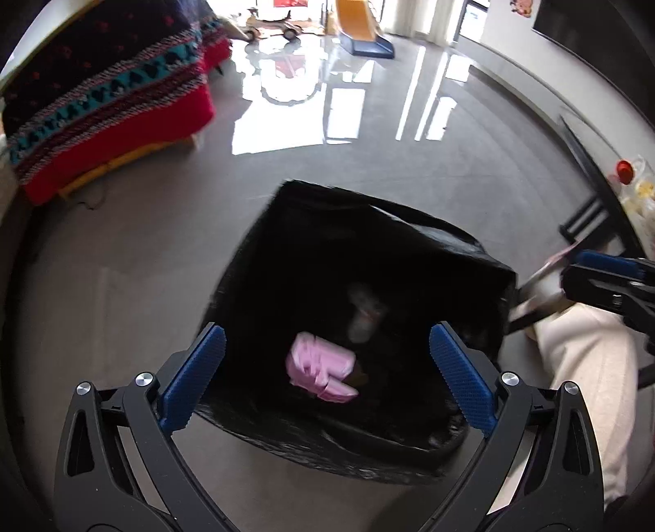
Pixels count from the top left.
**What's the distance to the spot at pixel <403, 102> from the camera position? Give it in m.**
It's 1.004 m away.

**I'm trying to tell which is farther from the camera, the spot at pixel <361, 411> or the spot at pixel <199, 203>.**
The spot at pixel <199, 203> is further away.

**Depth reading at the spot at pixel <319, 337>? Give it in m.**
I'd say 0.415 m.

